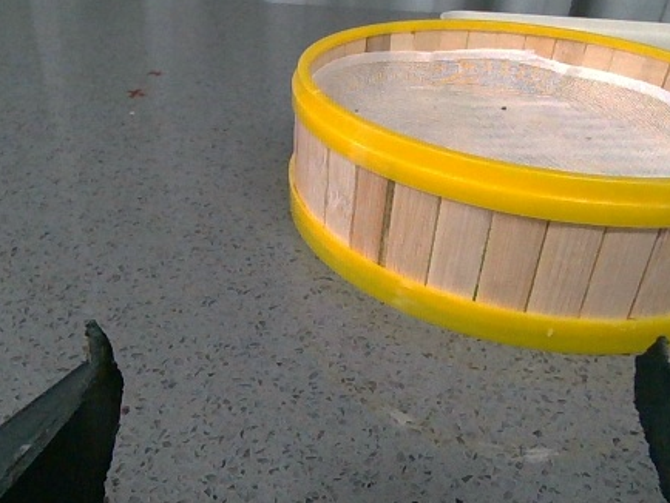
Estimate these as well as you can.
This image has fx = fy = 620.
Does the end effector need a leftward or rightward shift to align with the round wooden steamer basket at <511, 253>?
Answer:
Right.
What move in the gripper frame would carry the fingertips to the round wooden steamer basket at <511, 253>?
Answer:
Right 5.6 centimetres, down 3.6 centimetres, forward 9.7 centimetres.
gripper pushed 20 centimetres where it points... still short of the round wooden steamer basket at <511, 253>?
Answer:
No.
